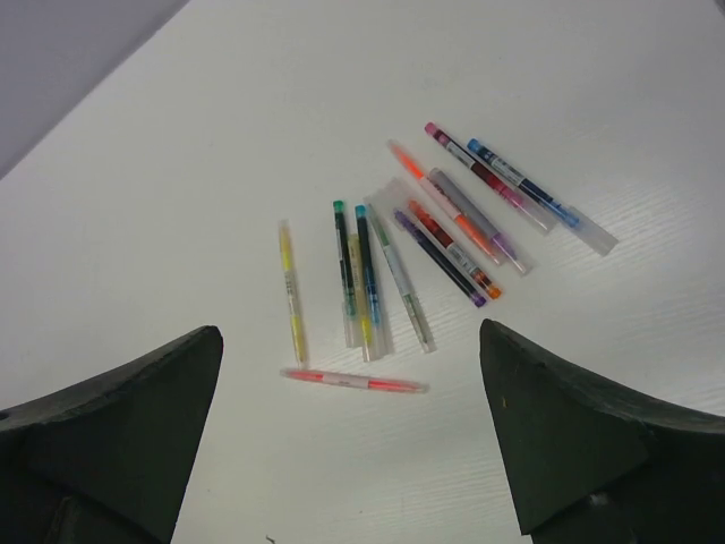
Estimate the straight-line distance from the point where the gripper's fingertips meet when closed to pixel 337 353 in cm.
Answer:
27.9

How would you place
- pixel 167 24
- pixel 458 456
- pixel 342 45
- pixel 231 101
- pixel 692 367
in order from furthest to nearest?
1. pixel 167 24
2. pixel 231 101
3. pixel 342 45
4. pixel 458 456
5. pixel 692 367

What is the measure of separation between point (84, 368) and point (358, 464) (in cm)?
41.0

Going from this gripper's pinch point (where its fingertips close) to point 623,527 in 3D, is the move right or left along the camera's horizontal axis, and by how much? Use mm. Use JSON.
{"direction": "right", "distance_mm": 46}

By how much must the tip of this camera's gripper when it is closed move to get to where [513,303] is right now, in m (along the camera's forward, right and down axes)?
(0.207, 0.124, 0.003)

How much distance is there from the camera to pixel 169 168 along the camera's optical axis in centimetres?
53.8

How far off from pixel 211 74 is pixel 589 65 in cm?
39.9

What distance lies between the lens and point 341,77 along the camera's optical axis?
0.44m

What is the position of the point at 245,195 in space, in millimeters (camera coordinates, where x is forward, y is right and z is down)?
(483, -129, -86)

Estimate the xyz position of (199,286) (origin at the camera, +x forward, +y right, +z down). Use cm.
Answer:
(50.4, -18.6, 1.2)

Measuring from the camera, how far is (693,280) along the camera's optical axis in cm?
30.6

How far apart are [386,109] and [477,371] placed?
0.815 feet

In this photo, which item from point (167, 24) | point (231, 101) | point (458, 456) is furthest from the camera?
point (167, 24)

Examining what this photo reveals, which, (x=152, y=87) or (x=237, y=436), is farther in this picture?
(x=152, y=87)

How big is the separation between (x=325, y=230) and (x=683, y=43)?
1.037 feet

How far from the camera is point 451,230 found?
380 mm

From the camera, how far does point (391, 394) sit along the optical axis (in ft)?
1.30

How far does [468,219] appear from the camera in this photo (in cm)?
37.2

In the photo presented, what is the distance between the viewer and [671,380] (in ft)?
1.01

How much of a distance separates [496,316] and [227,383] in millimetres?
291

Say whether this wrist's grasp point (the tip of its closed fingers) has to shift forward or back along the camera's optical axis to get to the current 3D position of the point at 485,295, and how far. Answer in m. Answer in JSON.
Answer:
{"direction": "forward", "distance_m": 0.216}

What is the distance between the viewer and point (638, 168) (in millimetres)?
324

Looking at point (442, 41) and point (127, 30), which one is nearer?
point (442, 41)

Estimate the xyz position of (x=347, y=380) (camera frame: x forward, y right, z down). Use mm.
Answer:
(417, -16, 97)

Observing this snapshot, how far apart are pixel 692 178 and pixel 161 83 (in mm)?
567

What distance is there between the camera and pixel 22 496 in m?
0.06

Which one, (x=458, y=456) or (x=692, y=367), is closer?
(x=692, y=367)
